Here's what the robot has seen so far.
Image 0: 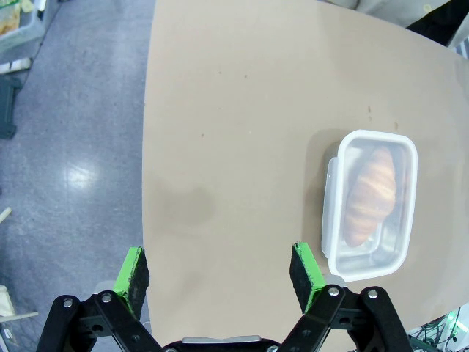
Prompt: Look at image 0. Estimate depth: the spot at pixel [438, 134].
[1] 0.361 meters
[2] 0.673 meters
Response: [1]

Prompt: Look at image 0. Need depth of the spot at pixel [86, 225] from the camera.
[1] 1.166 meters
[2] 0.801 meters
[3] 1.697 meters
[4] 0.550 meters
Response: [1]

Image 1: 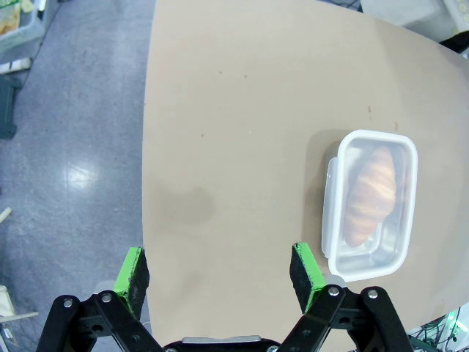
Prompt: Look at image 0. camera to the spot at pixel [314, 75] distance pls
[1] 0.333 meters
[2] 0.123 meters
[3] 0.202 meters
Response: [1]

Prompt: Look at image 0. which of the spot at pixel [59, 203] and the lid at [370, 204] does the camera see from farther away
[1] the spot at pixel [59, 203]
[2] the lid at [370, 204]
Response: [1]

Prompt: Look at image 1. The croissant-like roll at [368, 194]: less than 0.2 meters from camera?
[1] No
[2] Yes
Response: [1]

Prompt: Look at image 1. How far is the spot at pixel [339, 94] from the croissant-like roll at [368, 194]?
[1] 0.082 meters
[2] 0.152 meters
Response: [2]

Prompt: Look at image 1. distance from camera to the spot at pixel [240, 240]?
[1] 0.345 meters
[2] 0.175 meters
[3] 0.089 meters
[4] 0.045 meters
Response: [1]

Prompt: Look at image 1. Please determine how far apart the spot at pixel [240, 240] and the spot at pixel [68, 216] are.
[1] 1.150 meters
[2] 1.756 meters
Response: [1]

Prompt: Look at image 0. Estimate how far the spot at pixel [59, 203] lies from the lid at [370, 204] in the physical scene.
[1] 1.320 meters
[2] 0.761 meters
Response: [1]

